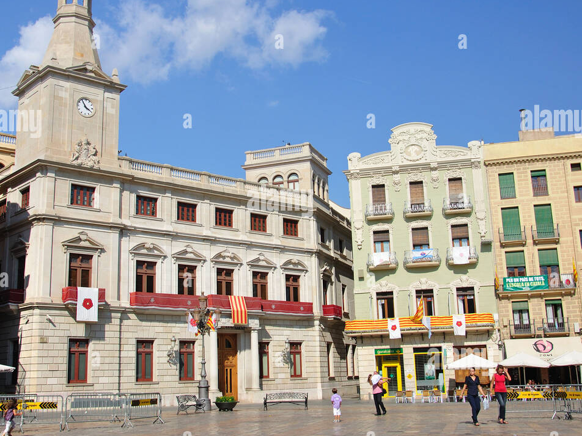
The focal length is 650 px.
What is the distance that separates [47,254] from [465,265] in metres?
24.8

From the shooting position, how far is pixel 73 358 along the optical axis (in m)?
34.2

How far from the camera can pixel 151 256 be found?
3861 centimetres

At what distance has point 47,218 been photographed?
114ft

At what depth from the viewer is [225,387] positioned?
39.9 m

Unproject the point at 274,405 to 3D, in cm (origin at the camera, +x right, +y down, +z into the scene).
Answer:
(-92, 1025, 3521)

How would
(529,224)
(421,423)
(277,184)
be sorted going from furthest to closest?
1. (277,184)
2. (529,224)
3. (421,423)

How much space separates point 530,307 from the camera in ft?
130

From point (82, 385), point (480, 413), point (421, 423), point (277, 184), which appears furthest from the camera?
point (277, 184)

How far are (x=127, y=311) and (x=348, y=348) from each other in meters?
19.7

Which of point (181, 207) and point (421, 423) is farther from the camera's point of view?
point (181, 207)

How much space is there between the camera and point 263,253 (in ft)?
143

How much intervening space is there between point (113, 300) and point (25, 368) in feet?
19.0

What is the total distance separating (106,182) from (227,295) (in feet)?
33.4

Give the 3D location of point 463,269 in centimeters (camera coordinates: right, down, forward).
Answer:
(1082, 326, 4086)

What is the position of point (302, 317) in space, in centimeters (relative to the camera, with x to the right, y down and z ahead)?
(76, 677, 4368)

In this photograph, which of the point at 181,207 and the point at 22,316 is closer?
the point at 22,316

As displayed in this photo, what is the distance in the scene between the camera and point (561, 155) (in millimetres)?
41000

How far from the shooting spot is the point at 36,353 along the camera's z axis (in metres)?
32.9

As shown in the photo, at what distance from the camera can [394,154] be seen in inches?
1717

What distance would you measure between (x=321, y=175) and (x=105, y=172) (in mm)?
19380

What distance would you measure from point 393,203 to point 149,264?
16.3 meters

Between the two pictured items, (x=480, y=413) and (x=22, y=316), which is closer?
(x=480, y=413)
